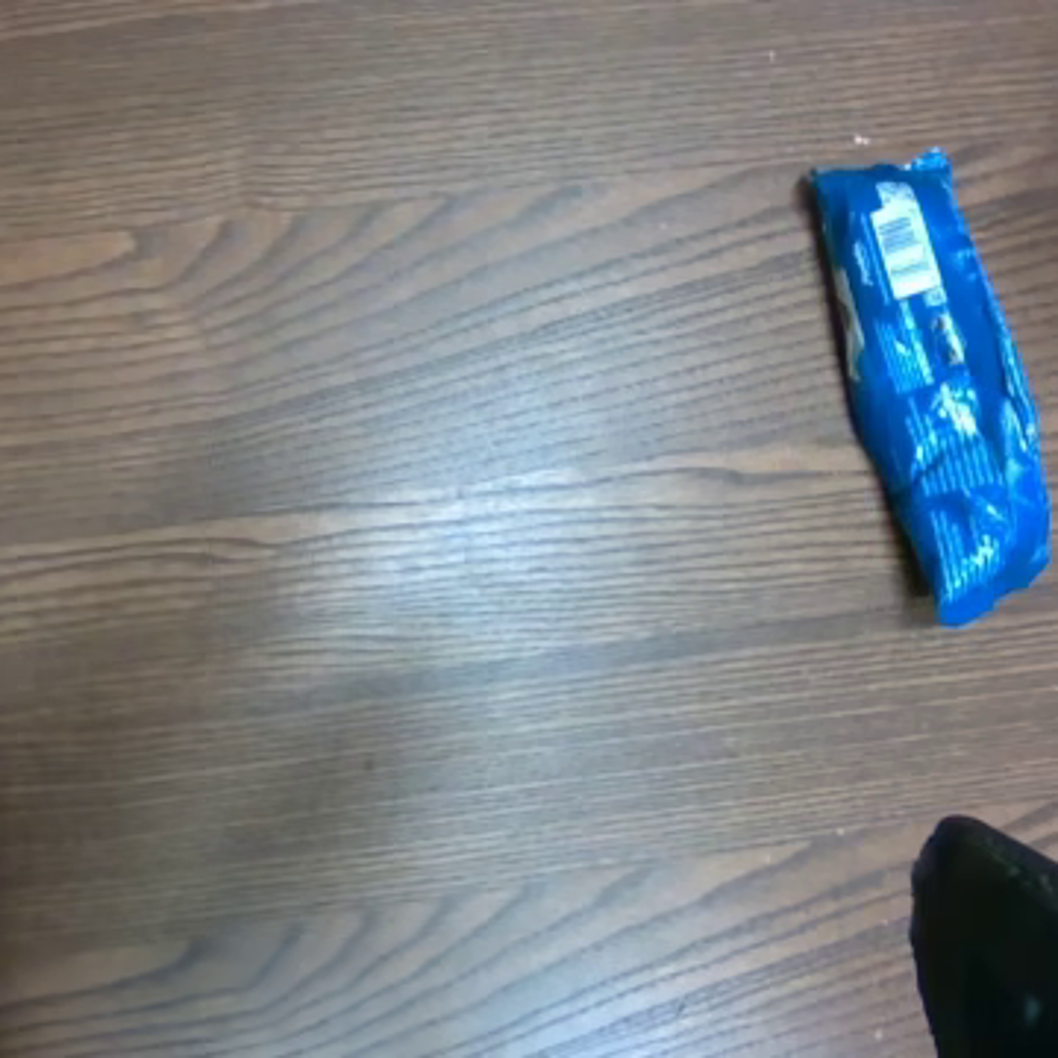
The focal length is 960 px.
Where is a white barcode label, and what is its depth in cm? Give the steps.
Position in the image: (900, 230)
Edges: (889, 194), (918, 293)
Span in pixels = sqrt((918 - 889)**2 + (293 - 194)**2) = 103 px
Physical span ~ 4.2 cm
Depth = focal length * physical span / span in pixels = 960 * 4.2 / 103 = 39.1 cm
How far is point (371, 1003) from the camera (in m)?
0.381
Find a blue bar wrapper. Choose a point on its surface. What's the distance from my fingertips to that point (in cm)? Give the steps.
Where the fingertips would meet: pixel (389, 870), depth ~ 9.5 cm
Blue bar wrapper: pixel (944, 415), depth ~ 37.6 cm
Ahead = object depth - fingertip depth = 37.6 - 9.5 = 28.1 cm
Right of the fingertips ~ 21.7 cm
Down from the fingertips ~ -8.0 cm
Distance = sqrt(ahead**2 + right**2 + down**2) = sqrt(28.1**2 + 21.7**2 + (-8.0)**2) = 36.4 cm
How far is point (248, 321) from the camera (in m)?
0.393
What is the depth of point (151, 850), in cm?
37.9
